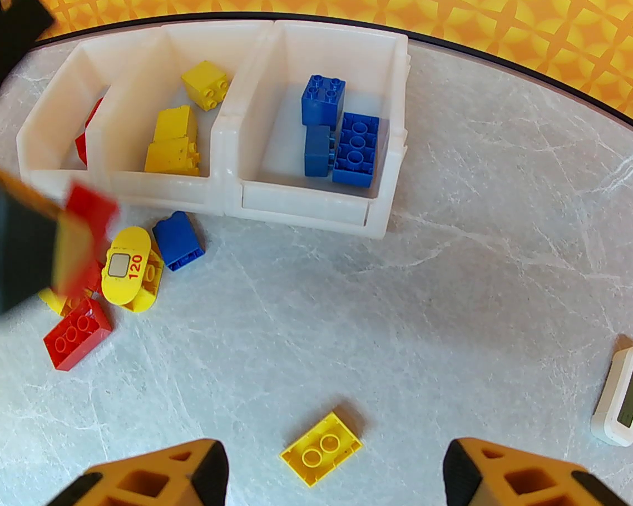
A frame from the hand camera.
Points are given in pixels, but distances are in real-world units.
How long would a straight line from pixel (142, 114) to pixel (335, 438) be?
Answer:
31.6 cm
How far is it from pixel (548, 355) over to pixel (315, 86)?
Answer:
30.5 cm
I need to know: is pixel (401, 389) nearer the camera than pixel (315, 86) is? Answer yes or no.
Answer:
yes
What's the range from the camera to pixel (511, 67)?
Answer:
39.9 cm
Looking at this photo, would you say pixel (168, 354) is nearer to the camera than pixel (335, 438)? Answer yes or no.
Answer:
no
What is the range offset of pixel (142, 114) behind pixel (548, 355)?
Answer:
4.3 cm
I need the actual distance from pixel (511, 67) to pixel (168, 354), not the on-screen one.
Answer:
51.5 cm
